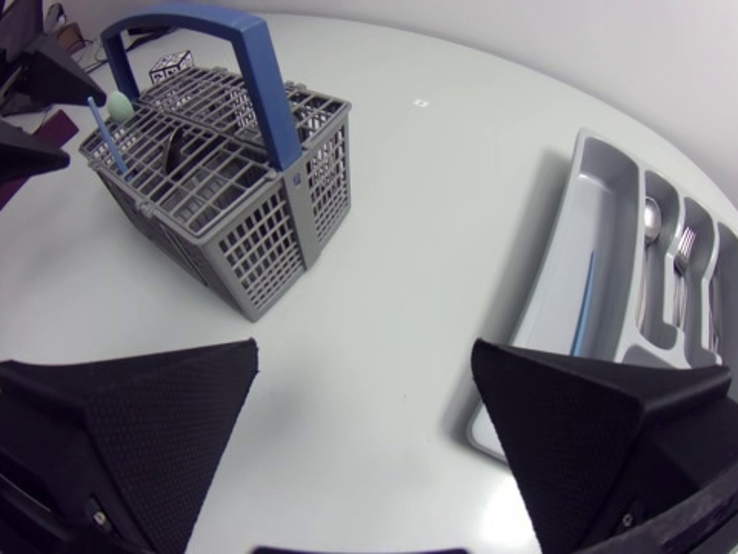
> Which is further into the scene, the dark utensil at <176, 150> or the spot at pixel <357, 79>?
spot at pixel <357, 79>
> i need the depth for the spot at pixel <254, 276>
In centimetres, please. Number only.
23.4
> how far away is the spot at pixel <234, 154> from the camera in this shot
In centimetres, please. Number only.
19.9
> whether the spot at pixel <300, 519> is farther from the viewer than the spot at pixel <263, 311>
No
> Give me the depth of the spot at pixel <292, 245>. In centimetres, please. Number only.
25.5
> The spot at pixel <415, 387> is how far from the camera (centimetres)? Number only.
24.9
